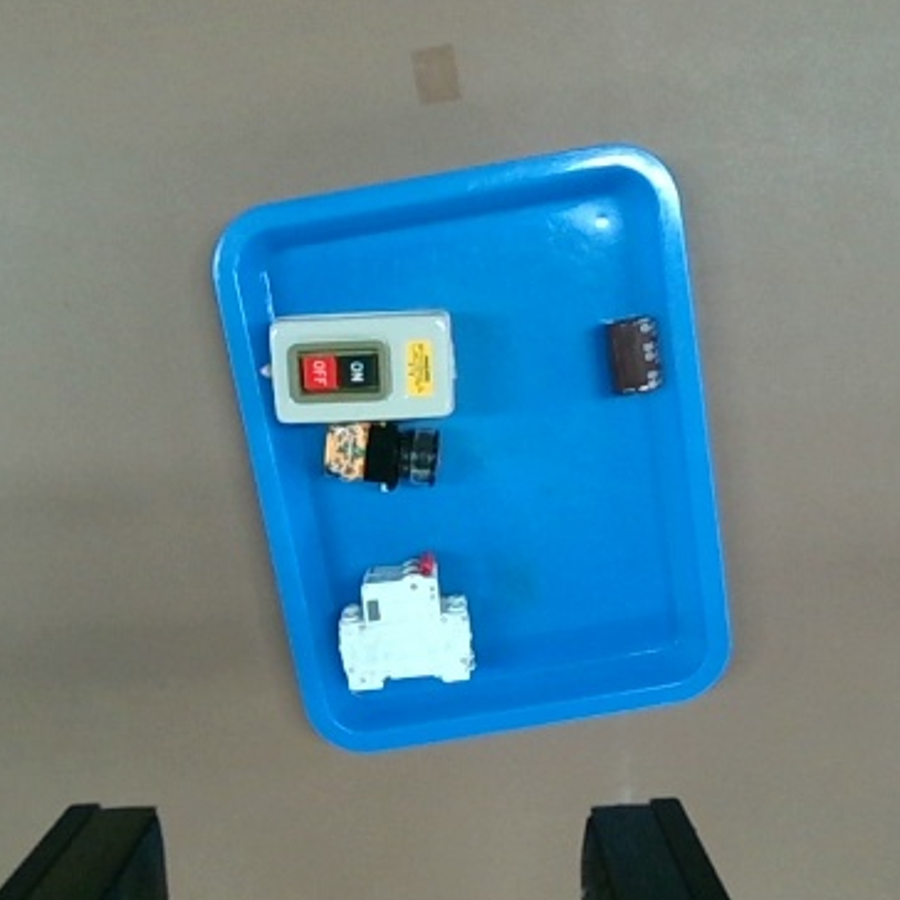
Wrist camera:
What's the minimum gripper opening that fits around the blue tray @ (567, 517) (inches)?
10.4 inches
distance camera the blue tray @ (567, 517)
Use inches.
23.5 inches
